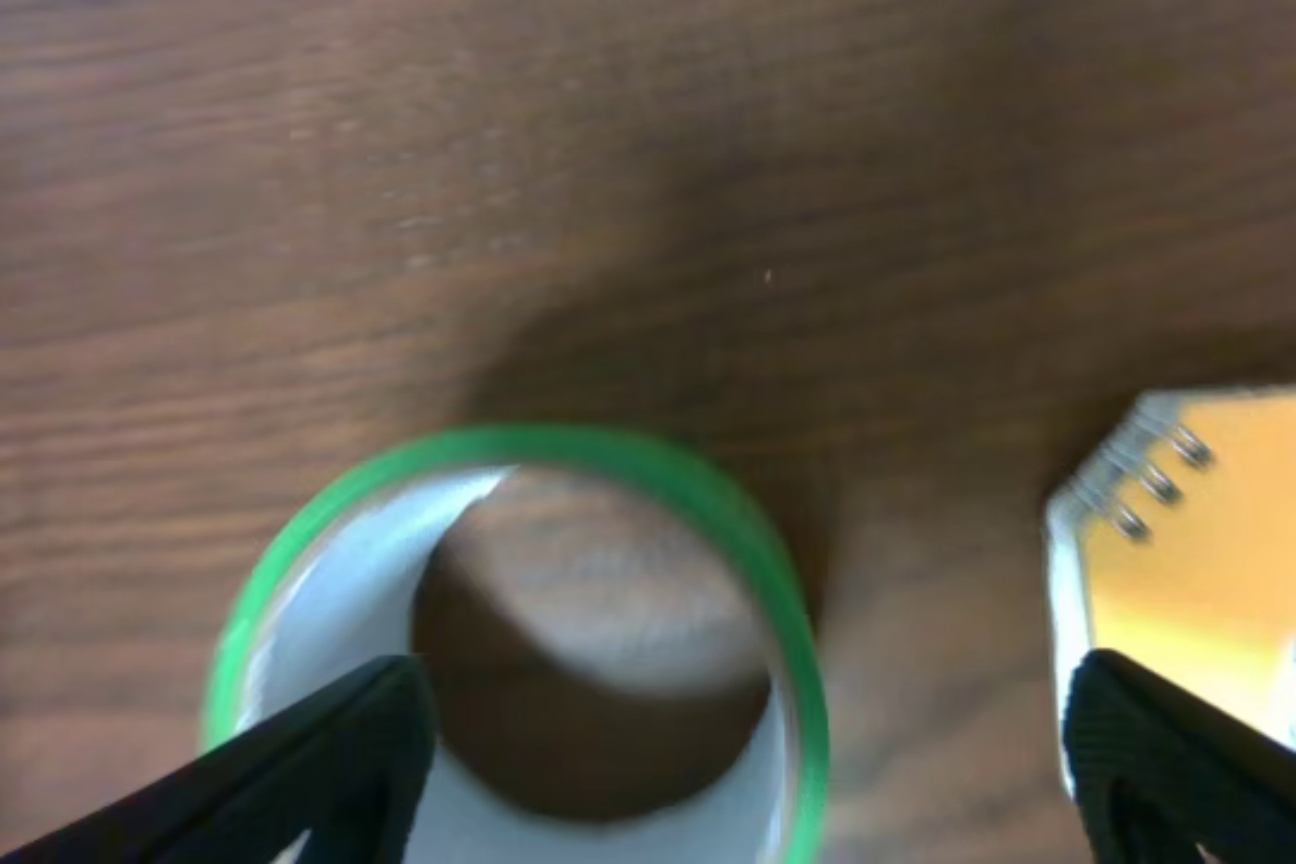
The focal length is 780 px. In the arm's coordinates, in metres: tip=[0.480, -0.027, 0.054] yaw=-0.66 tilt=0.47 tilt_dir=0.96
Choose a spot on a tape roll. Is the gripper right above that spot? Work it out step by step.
Tape roll: at (322, 610)
Going straight down, the gripper lands at: (751, 617)
Offset right in the image ≈ -0.072 m
Offset up in the image ≈ 0.005 m
Image right, in the arm's axes = (cos(yaw), sin(yaw)) = (cos(-0.66), sin(-0.66)) = (0.790, -0.613)
Image up, in the arm's axes = (-sin(yaw), cos(yaw)) = (0.613, 0.790)
Move = offset right × image right + offset up × image up = -0.072 × (0.790, -0.613) + 0.005 × (0.613, 0.790) = (-0.054, 0.048) m
New position = tip + move = (0.480, -0.027) + (-0.054, 0.048) = (0.426, 0.021) m
Length of the move = √((-0.054)² + 0.048²) = 0.072 m
Lined up (within 0.02 m)? 0.072 ≥ 0.02, so no
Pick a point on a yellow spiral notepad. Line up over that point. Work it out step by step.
Yellow spiral notepad: at (1287, 519)
Going straight down, the gripper lands at: (751, 617)
Offset right in the image ≈ 0.095 m
Offset up in the image ≈ 0.022 m
Image right, in the arm's axes = (cos(yaw), sin(yaw)) = (cos(-0.66), sin(-0.66)) = (0.790, -0.613)
Image up, in the arm's axes = (-sin(yaw), cos(yaw)) = (0.613, 0.790)
Move = offset right × image right + offset up × image up = 0.095 × (0.790, -0.613) + 0.022 × (0.613, 0.790) = (0.089, -0.041) m
New position = tip + move = (0.480, -0.027) + (0.089, -0.041) = (0.569, -0.068) m
Length of the move = √(0.089² + (-0.041)²) = 0.098 m
Already lined up (within 0.02 m)? 0.098 ≥ 0.02, so no
